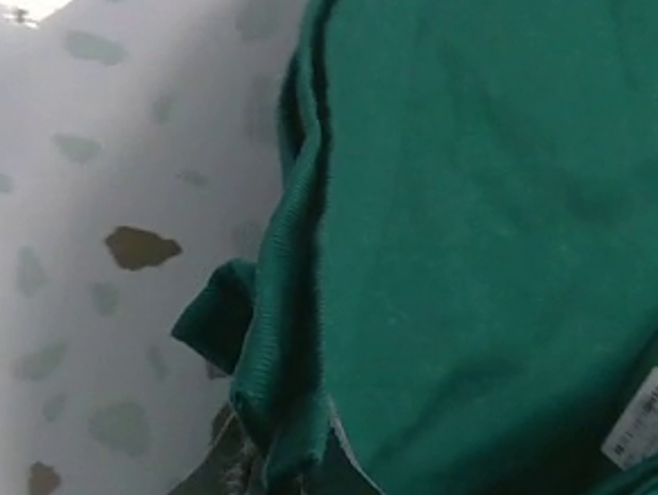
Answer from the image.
Estimate how far from the lens the point at (362, 150) is.
Answer:
About 24 centimeters.
In this picture, how far from the camera is the point at (107, 283)?
Answer:
About 22 centimeters.
Checking: how far is the point at (442, 344) from my camera right now?
Answer:
About 28 centimeters.
Estimate how far from the lens the point at (638, 294) is.
Answer:
About 32 centimeters.
Calculate the distance from the point at (487, 82) to the point at (362, 150).
Answer:
About 5 centimeters.
